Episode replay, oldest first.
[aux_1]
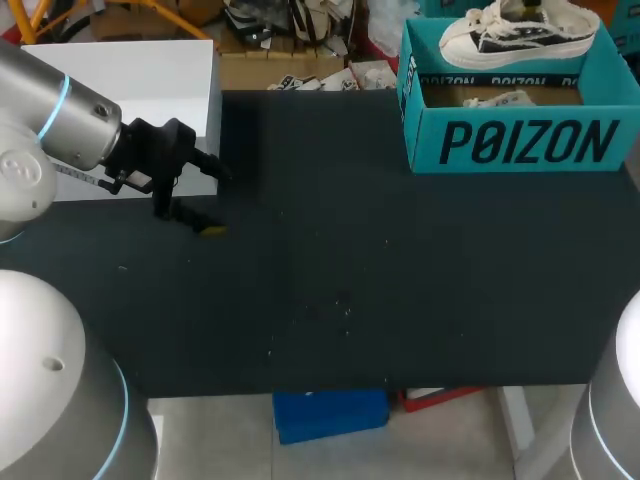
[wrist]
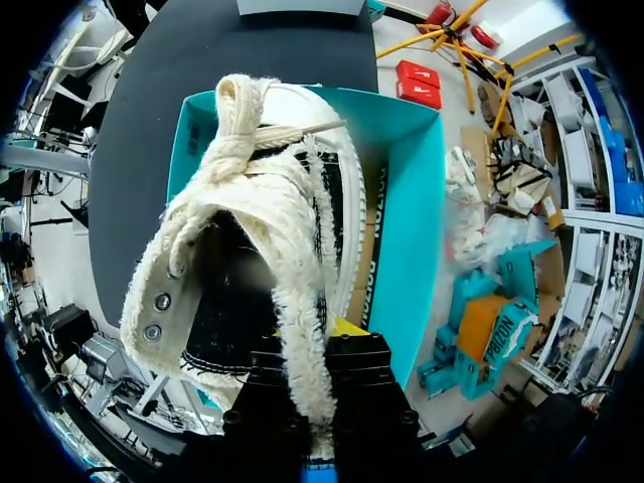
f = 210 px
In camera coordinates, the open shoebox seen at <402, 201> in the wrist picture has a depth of 27.1 centimetres.
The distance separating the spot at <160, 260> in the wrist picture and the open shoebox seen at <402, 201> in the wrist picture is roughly 27.4 centimetres.
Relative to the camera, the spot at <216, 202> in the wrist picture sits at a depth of 6.7 centimetres.
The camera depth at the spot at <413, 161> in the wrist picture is 24.8 centimetres.
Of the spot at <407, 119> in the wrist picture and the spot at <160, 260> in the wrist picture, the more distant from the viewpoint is the spot at <407, 119> in the wrist picture.
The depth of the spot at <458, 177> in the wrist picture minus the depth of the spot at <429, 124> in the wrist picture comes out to 89.4 centimetres.
